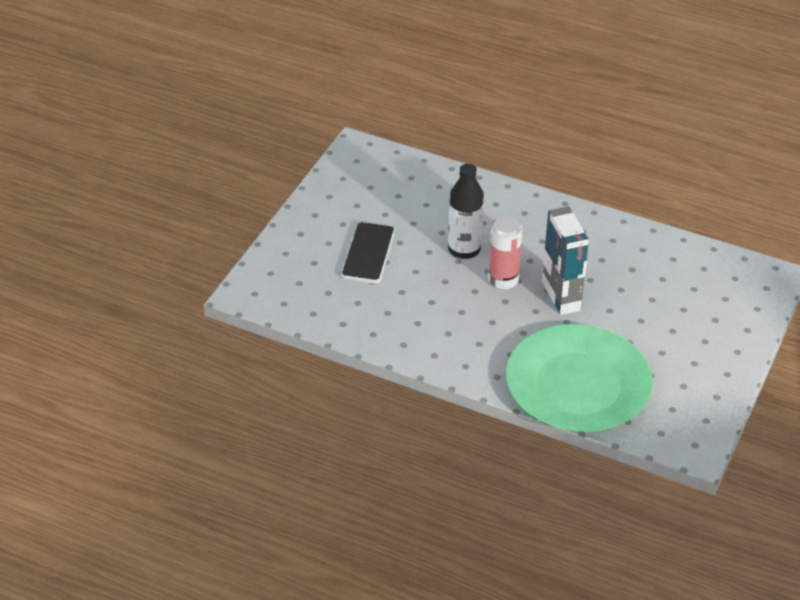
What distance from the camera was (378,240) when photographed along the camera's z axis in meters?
3.049

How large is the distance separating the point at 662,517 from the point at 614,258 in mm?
641

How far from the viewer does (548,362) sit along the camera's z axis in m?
2.841

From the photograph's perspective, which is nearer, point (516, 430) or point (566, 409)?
point (566, 409)

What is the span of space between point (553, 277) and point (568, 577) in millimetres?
687

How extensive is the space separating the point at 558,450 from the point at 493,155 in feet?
3.160

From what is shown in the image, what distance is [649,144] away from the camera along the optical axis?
4236 millimetres

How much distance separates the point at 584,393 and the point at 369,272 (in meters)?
0.456

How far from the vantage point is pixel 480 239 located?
3018 mm

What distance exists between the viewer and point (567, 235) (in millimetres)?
2825

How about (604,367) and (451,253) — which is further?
(451,253)

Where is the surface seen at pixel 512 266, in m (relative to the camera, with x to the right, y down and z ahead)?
(0.195, -0.058, 2.933)

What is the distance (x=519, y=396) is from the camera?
2767 millimetres

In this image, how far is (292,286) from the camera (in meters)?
2.974

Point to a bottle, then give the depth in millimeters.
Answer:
(465,214), 2953 millimeters

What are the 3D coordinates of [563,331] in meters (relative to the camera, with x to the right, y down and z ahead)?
(0.278, 0.053, 2.875)

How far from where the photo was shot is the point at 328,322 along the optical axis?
2.911 metres

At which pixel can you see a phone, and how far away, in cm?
[368, 252], 302.6 cm

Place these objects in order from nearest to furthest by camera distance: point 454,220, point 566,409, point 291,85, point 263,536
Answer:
point 566,409
point 454,220
point 263,536
point 291,85
